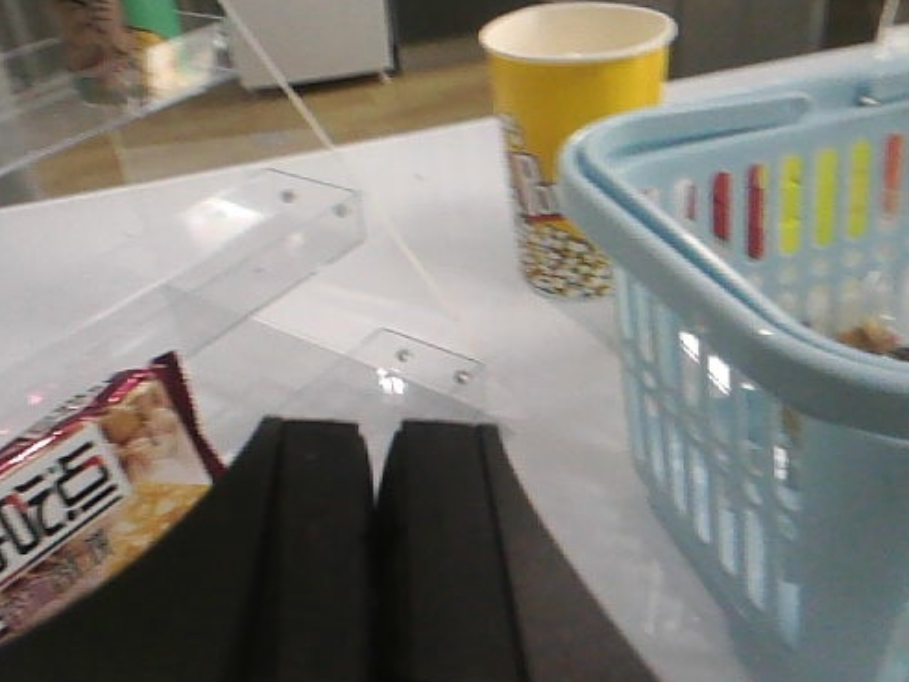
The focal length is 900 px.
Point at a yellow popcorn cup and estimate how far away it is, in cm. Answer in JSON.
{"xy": [573, 63], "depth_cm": 53.7}
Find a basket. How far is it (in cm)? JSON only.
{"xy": [762, 219], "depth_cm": 45.3}
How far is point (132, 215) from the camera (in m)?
0.861
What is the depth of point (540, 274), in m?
0.649
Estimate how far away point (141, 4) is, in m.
0.478
